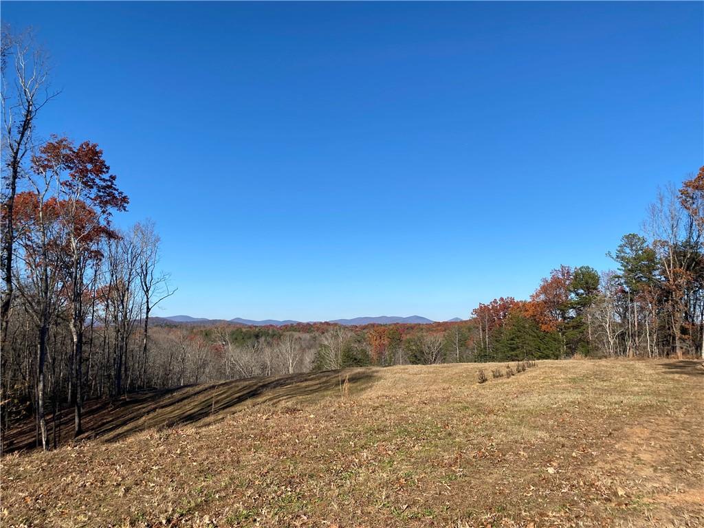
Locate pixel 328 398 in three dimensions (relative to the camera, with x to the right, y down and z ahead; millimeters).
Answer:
(-970, 5659, 15570)

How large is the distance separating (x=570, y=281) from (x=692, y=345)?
50.0 feet

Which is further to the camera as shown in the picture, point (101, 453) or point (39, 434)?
point (39, 434)

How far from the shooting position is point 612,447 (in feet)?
23.1

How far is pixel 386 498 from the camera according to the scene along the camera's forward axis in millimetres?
5395

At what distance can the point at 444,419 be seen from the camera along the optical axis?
9.99m

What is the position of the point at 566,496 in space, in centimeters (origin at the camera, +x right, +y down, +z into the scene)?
(300, 325, 518)

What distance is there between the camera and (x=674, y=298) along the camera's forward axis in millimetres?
25766

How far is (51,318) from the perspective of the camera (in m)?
13.7

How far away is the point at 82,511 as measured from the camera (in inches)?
217

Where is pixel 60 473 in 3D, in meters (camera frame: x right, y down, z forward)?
(-5.89, 4.23, 7.46)

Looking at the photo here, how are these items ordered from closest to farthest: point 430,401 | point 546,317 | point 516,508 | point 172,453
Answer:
point 516,508, point 172,453, point 430,401, point 546,317

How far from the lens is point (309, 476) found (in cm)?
646

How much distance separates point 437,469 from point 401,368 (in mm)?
16115

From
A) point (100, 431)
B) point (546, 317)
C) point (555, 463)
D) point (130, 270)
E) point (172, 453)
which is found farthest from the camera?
point (546, 317)

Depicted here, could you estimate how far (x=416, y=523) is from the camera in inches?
183

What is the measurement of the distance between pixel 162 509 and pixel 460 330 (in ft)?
214

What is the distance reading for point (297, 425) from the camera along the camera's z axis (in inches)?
405

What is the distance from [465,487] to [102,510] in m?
5.45

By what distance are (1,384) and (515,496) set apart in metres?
13.3

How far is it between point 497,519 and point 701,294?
1199 inches

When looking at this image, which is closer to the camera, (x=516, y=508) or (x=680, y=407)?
(x=516, y=508)

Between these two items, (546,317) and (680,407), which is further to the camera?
(546,317)
